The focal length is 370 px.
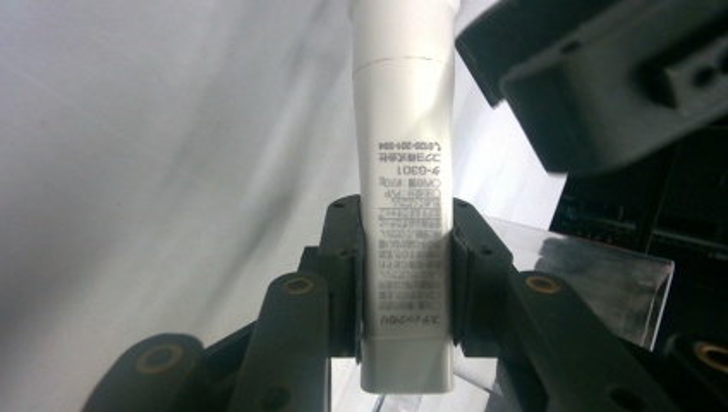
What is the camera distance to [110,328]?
0.286ft

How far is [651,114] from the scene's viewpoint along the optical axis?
0.187 feet

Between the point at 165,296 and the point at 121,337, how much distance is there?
0.51 inches

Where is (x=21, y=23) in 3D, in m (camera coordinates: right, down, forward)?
(-0.059, -0.032, 0.064)

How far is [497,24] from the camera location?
0.096 metres

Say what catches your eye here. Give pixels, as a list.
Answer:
- white tube (404, 224)

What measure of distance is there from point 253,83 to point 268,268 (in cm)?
5.7

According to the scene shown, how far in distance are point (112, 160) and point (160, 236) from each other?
0.069 ft

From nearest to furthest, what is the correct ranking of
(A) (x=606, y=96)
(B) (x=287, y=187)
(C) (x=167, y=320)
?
(A) (x=606, y=96) < (C) (x=167, y=320) < (B) (x=287, y=187)

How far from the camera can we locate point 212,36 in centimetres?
9.0

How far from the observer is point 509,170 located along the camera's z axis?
0.273 metres

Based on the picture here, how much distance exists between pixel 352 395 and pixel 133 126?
151 millimetres

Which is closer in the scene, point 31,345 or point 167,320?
point 31,345

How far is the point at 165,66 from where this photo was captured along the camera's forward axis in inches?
3.27

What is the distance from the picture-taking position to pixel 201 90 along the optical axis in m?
0.091

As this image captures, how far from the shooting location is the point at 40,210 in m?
0.072

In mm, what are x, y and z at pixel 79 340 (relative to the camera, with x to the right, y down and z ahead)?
(-63, 30, 83)

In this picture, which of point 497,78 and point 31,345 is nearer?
point 31,345
